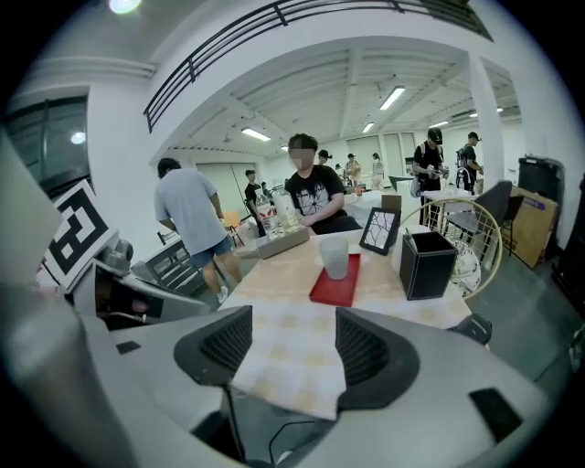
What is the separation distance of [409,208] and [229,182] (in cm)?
467.8

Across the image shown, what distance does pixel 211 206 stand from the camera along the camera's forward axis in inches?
43.38

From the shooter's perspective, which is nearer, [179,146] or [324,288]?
[324,288]

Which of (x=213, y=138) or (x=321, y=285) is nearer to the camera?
(x=321, y=285)

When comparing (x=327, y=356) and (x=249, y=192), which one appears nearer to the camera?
(x=327, y=356)

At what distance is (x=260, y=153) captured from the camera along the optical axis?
463.9cm

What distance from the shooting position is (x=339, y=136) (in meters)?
4.385

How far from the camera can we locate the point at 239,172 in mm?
4079

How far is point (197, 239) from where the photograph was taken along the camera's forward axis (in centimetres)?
102.0

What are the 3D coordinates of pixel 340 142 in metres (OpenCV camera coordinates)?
(1.851, -3.678, 4.583)

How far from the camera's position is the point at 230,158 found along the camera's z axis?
145.25 inches

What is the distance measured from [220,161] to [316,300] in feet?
14.293

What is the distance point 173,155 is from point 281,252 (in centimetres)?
352.7

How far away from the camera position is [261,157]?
5.038 metres

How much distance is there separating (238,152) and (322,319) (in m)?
5.066

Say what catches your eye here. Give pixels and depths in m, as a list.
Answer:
- cup (335, 259): 0.335 m

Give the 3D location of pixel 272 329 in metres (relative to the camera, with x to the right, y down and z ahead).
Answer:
(-0.043, 0.200, 0.265)

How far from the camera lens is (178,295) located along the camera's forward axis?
109 millimetres
